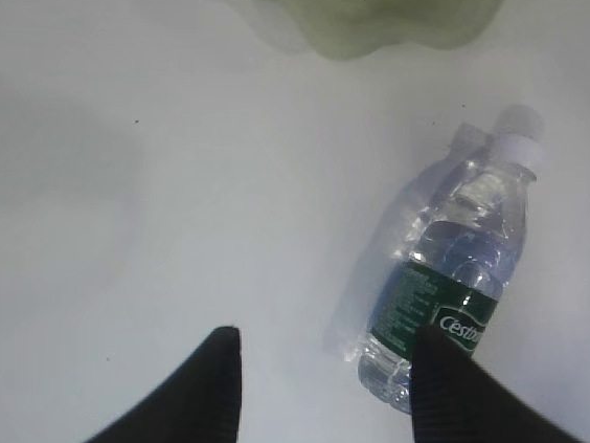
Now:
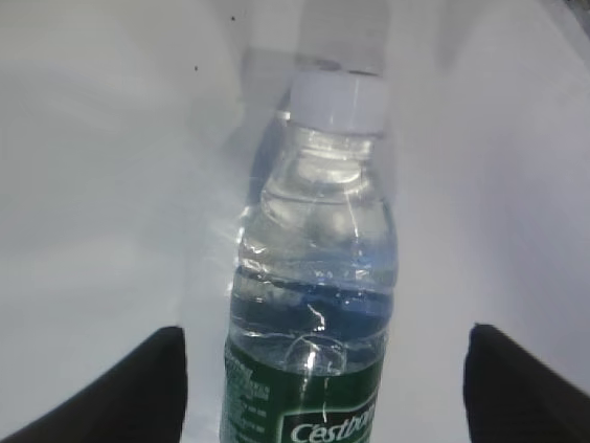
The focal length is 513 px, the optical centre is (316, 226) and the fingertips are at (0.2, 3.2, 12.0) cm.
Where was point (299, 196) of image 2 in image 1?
[485, 192]
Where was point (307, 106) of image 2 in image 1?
[505, 149]
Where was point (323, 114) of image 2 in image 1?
[515, 154]
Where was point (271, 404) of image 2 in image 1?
[434, 299]
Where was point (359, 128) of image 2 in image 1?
[530, 167]
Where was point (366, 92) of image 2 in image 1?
[539, 151]
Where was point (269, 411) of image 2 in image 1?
[431, 302]
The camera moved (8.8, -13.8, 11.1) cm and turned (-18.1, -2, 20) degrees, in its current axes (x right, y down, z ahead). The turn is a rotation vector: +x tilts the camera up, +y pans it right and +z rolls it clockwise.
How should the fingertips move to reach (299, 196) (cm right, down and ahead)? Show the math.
In image 1: (485, 192)
Lens distortion: small
Corrected for the turn = (485, 192) rotated by (18.1, 2, -20) degrees = (468, -46)
Parallax in y = -46 - 196 = -242 px
Pixels from centre = -46 - 226 = -272 px
Depth = (focal length * move down - pixels from centre * move ahead) / parallax = (513 * (-13.8) - (-272) * 11.1) / (-242) = (-7079.4 - (-3019.2)) / (-242) = -4060.2 / (-242) = 16.8 cm
Right of the camera = (x - centre x) * depth / focal length = (299 - 316) * 16.8 / 513 = -0.6 cm
Down from the camera = (y - centre y) * depth / focal length = (196 - 226) * 16.8 / 513 = -1.0 cm
Offset = (right, down, depth) - fingertips = (-0.6, -1.0, 16.8) - (0.2, 3.2, 12.0) = (-0.8, -4.2, 4.8) cm
Between the fingers? no
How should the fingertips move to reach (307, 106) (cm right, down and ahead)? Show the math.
In image 1: (505, 149)
Lens distortion: small
Corrected for the turn = (505, 149) rotated by (18.1, 2, -20) degrees = (477, -106)
Parallax in y = -106 - 106 = -212 px
Pixels from centre = -106 - 226 = -332 px
Depth = (focal length * move down - pixels from centre * move ahead) / parallax = (513 * (-13.8) - (-332) * 11.1) / (-212) = (-7079.4 - (-3685.2)) / (-212) = -3394.2 / (-212) = 16.0 cm
Right of the camera = (x - centre x) * depth / focal length = (307 - 316) * 16.0 / 513 = -0.3 cm
Down from the camera = (y - centre y) * depth / focal length = (106 - 226) * 16.0 / 513 = -3.7 cm
Offset = (right, down, depth) - fingertips = (-0.3, -3.7, 16.0) - (0.2, 3.2, 12.0) = (-0.5, -6.9, 4.0) cm
Between the fingers? no
